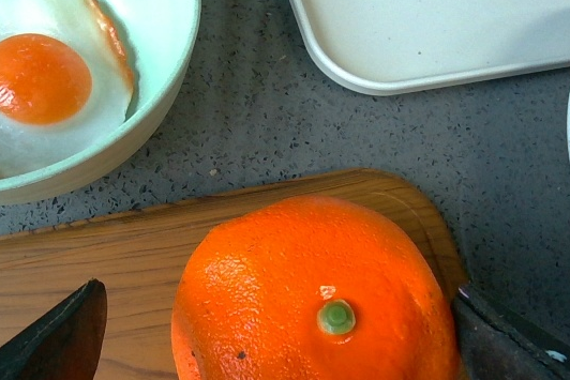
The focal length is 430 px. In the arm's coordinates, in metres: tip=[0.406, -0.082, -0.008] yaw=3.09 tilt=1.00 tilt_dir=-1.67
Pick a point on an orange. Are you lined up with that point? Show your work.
Orange: at (315, 345)
Going straight down, the gripper lands at: (274, 295)
Offset right in the image ≈ 0.006 m
Offset up in the image ≈ -0.014 m
Image right, in the arm's axes = (cos(yaw), sin(yaw)) = (cos(3.09), sin(3.09)) = (-0.999, 0.052)
Image up, in the arm's axes = (-sin(yaw), cos(yaw)) = (-0.052, -0.999)
Move = offset right × image right + offset up × image up = 0.006 × (-0.999, 0.052) + (-0.014) × (-0.052, -0.999) = (-0.005, 0.014) m
Goal = tip + move = (0.406, -0.082) + (-0.005, 0.014) = (0.401, -0.068) m
Distance to move = √((-0.005)² + 0.014²) = 0.015 m
Lined up (within 0.02 m)? 0.015 < 0.02, so yes
